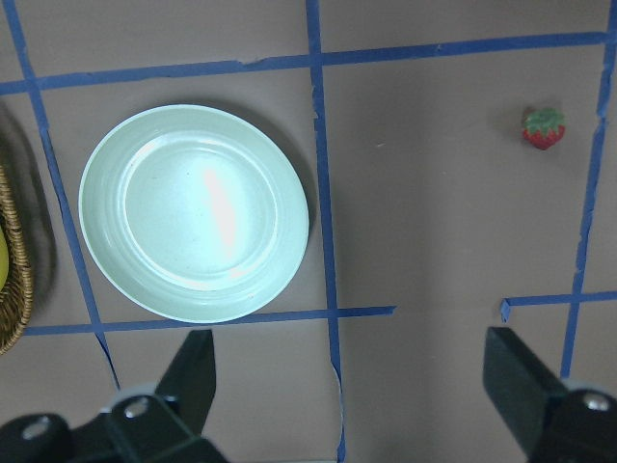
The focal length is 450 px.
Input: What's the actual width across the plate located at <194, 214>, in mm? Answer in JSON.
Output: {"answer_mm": 196}
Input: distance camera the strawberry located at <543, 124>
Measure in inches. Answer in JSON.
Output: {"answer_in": 14.0}
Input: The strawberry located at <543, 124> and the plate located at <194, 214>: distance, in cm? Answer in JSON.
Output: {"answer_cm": 30.2}
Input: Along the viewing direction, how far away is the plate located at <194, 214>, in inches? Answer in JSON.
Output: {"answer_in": 16.0}
